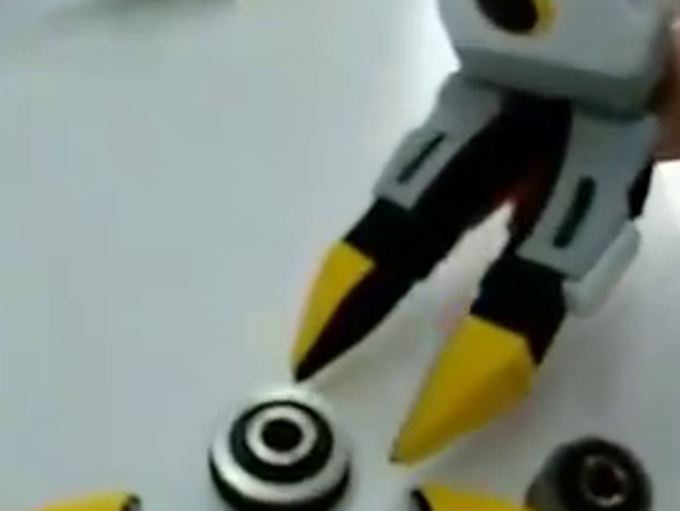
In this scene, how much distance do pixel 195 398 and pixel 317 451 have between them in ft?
0.180

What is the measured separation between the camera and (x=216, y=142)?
0.335 m

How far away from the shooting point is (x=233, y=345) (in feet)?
0.672

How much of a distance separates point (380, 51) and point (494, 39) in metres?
0.379

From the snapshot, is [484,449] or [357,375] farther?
[357,375]

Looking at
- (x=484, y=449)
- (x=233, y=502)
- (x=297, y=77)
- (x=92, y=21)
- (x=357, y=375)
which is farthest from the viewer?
(x=92, y=21)

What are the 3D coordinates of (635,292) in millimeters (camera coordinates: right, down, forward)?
(155, 19, 251)

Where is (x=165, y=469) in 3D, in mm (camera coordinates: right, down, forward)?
(-55, 70, 159)

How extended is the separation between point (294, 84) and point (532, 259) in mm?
322

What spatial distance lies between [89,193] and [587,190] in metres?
0.252

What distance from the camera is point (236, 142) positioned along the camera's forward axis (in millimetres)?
337

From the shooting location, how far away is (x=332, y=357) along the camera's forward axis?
0.185m

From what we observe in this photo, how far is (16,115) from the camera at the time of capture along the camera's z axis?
0.364 meters

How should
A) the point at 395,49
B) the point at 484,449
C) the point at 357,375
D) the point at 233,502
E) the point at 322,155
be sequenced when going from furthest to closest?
the point at 395,49
the point at 322,155
the point at 357,375
the point at 484,449
the point at 233,502

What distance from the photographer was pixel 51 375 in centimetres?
18.0

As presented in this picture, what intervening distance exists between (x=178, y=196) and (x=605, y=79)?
0.220 metres

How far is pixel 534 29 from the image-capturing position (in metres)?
0.147

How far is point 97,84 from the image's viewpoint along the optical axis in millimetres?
416

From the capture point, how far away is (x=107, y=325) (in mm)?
205

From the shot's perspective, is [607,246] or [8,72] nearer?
[607,246]

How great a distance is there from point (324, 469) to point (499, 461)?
66 millimetres

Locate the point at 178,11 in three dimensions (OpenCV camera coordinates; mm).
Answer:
(-205, -322, 633)

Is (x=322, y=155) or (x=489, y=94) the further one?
(x=322, y=155)
